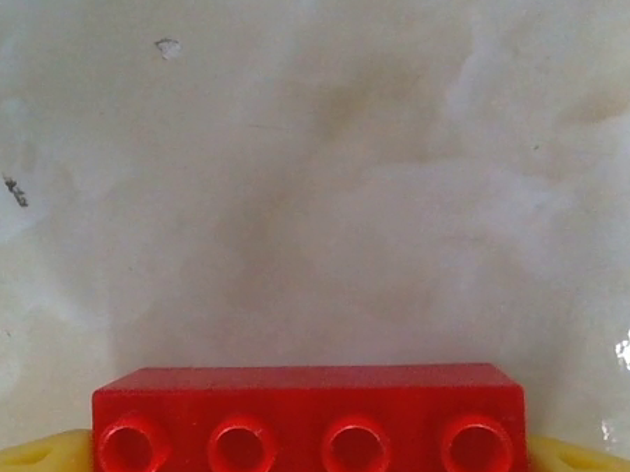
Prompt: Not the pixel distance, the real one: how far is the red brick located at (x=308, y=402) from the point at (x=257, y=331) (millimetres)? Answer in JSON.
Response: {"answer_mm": 24}

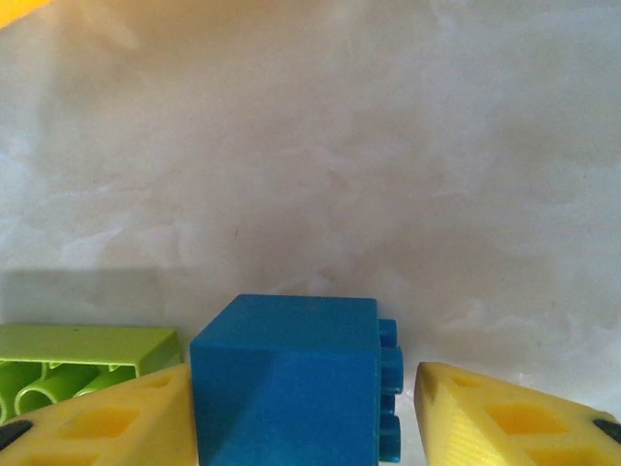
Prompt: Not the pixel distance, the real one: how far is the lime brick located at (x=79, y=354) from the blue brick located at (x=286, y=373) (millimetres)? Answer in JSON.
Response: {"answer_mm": 58}

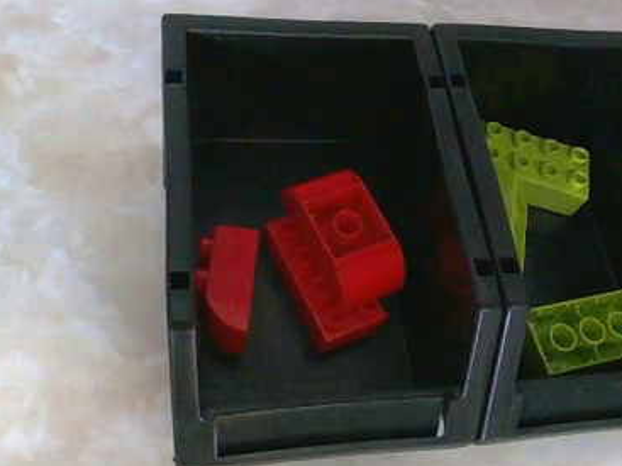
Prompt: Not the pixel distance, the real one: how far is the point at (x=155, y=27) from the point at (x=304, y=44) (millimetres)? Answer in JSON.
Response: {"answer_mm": 126}

